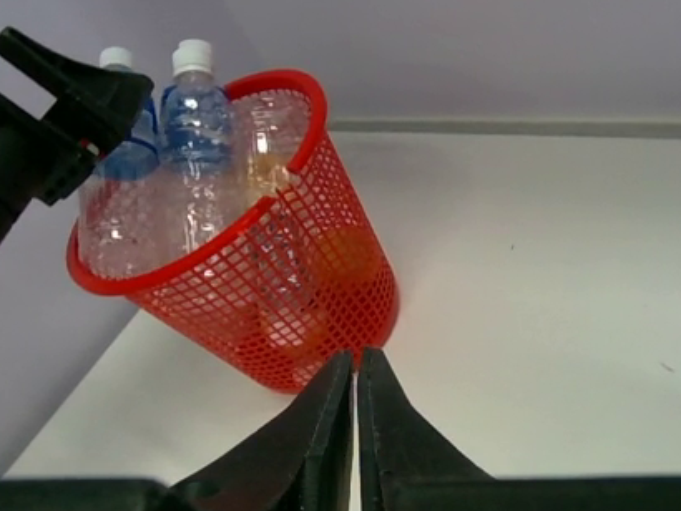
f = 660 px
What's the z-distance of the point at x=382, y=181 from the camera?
79.7 centimeters

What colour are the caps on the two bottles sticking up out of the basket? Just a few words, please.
White

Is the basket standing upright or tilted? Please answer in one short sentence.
The basket is tilted to one side.

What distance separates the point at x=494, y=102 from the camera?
76.9 centimeters

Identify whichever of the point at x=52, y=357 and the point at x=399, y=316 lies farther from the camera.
The point at x=52, y=357

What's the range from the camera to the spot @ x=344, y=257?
55.3 centimeters

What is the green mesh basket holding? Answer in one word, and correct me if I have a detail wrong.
Red

